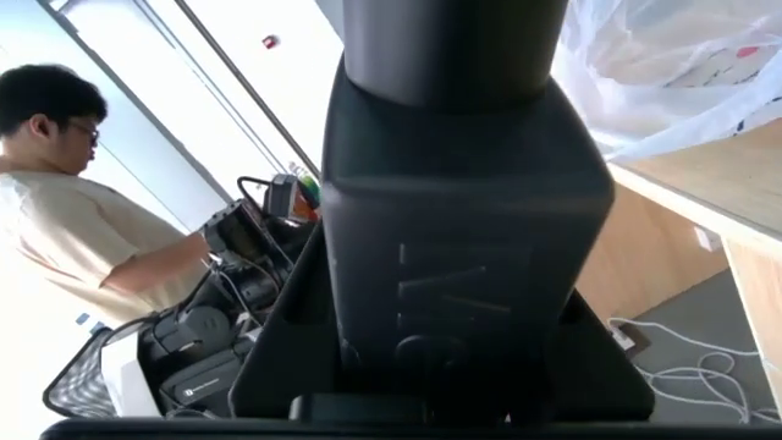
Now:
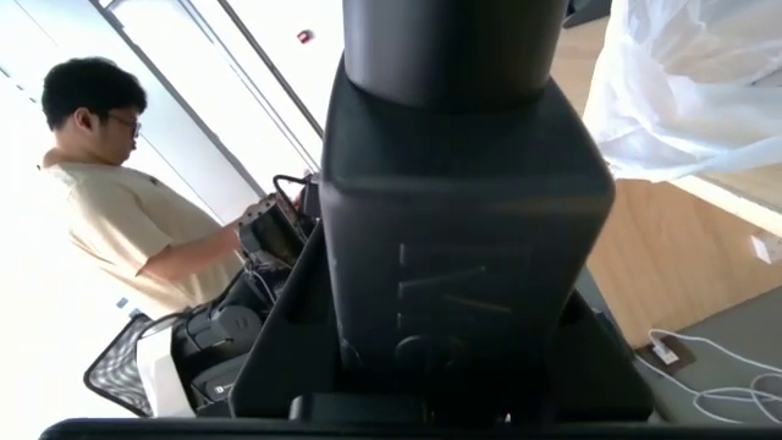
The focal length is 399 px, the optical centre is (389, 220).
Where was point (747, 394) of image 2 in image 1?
[694, 372]
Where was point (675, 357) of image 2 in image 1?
[631, 343]
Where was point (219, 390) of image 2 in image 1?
[188, 393]
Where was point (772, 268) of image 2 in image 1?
[713, 256]
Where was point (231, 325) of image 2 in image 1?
[199, 327]
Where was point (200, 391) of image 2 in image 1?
[169, 396]
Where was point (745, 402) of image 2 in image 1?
[693, 380]
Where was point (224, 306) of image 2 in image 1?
[191, 308]
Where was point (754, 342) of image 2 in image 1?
[700, 325]
